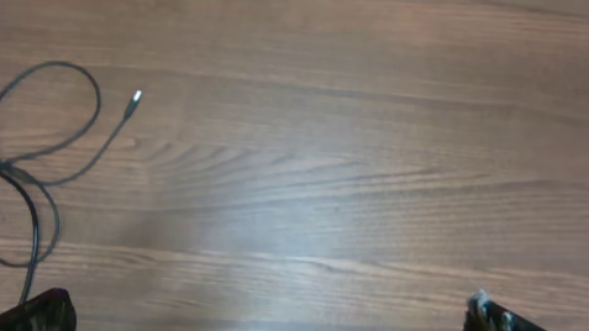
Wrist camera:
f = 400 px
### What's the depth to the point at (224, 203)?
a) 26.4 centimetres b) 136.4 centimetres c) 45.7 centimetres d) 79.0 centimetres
c

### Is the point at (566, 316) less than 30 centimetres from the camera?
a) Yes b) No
b

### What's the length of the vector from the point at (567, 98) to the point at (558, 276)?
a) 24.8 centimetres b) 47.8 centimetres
a

